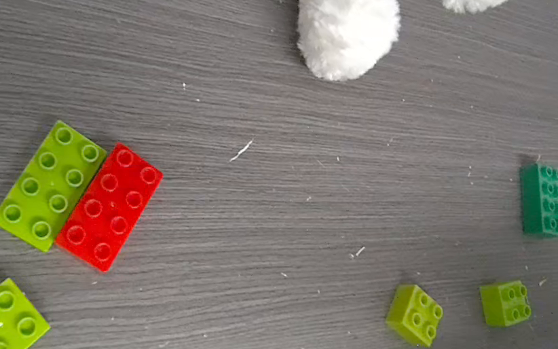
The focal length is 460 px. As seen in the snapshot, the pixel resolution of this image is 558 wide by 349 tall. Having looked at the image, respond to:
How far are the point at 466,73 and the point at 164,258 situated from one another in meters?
0.34

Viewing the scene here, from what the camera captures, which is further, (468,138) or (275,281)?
(468,138)

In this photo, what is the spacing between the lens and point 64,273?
241 millimetres

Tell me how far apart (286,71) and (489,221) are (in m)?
0.23

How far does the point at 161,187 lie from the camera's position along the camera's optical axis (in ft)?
0.92

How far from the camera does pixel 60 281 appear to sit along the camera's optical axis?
0.24m

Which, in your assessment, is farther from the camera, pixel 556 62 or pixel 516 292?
pixel 556 62

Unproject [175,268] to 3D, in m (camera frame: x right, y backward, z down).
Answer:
(-0.065, -0.275, 0.055)

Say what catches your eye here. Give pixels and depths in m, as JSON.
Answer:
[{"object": "red brick", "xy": [109, 206], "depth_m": 0.244}, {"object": "long lime brick", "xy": [49, 185], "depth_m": 0.237}]

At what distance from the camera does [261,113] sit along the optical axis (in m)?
0.33

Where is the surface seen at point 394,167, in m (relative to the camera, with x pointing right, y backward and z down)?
(0.094, -0.390, -0.004)

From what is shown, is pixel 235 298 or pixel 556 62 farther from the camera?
pixel 556 62

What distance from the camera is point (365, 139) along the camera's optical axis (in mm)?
380

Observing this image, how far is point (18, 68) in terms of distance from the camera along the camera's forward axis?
0.829ft

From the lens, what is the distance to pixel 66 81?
0.871ft

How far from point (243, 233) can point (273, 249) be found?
0.03 m

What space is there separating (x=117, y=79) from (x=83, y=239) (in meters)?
0.10

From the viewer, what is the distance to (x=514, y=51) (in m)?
0.52
